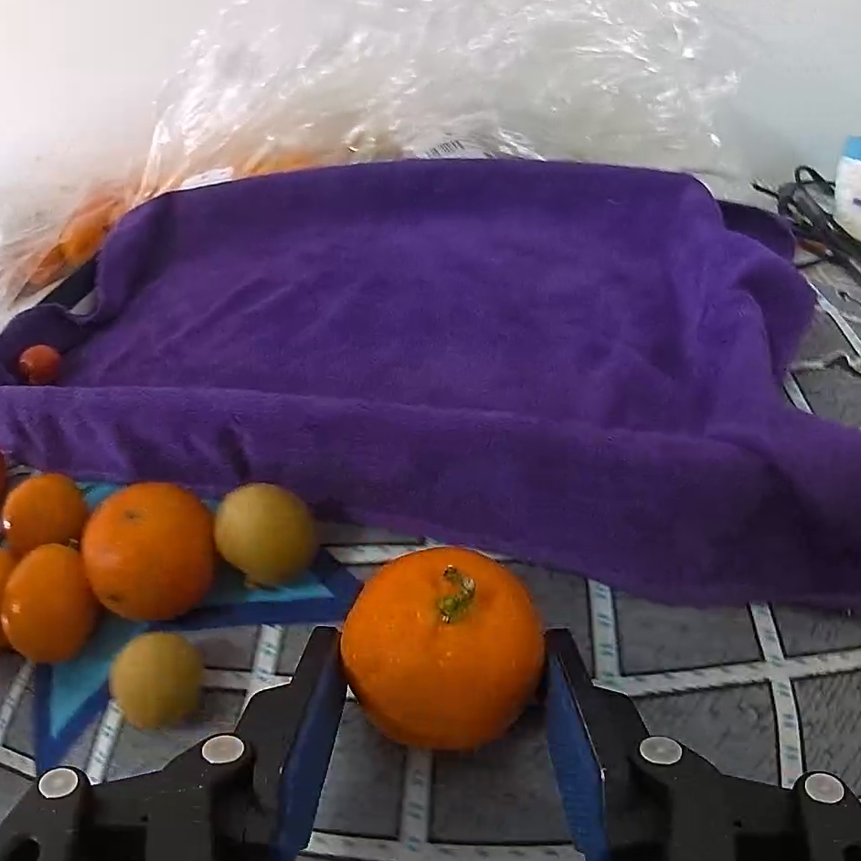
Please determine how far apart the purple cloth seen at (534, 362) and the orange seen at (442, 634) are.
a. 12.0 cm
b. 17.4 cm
a. 12.0 cm
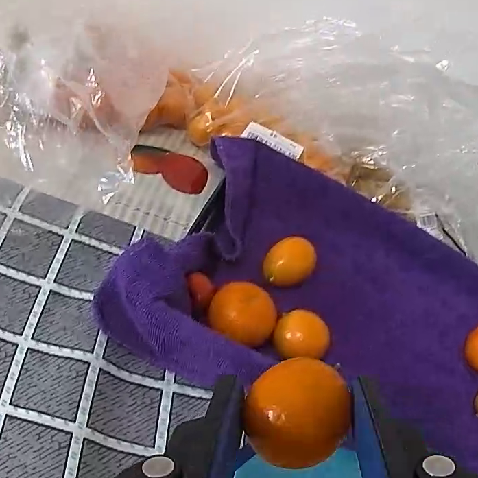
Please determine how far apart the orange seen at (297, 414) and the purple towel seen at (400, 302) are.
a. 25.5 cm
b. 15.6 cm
a. 25.5 cm
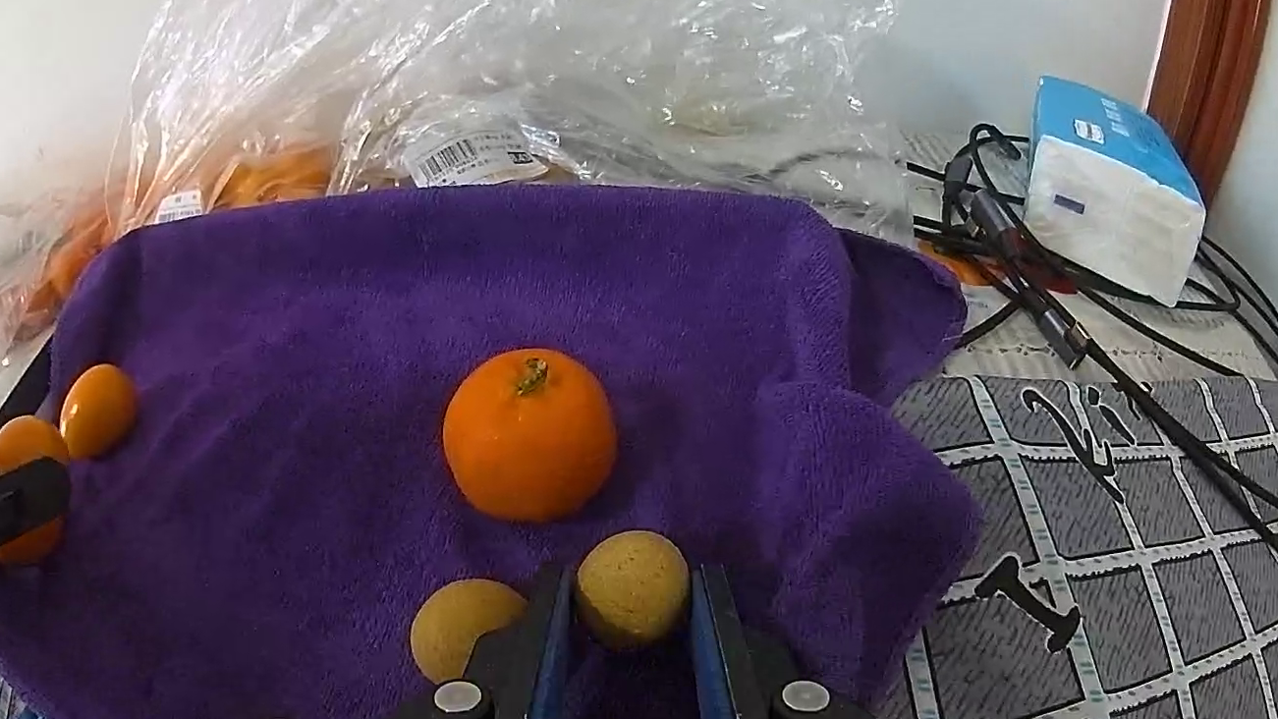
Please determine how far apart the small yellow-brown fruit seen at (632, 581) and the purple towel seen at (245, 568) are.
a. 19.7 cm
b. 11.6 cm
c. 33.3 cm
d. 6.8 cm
b. 11.6 cm
